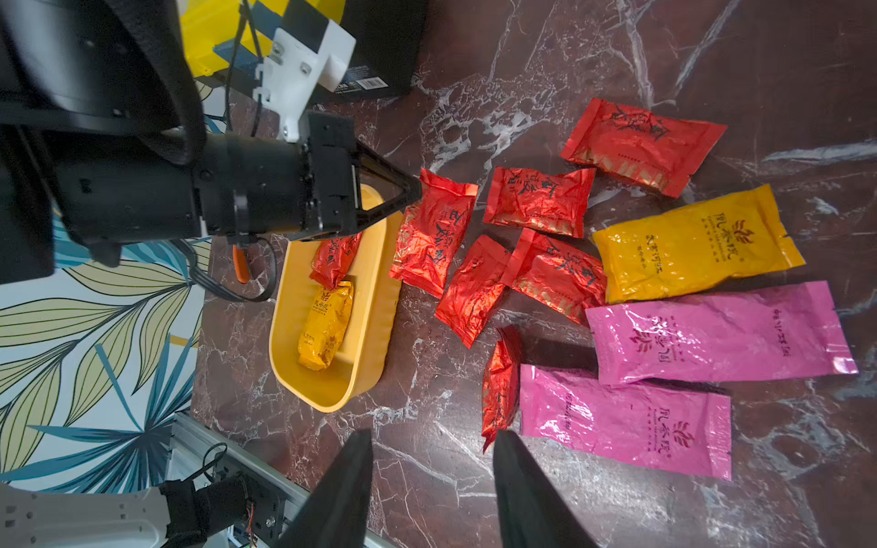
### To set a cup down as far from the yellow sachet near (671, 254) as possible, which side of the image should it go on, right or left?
left

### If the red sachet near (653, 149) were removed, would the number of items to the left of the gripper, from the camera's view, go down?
no

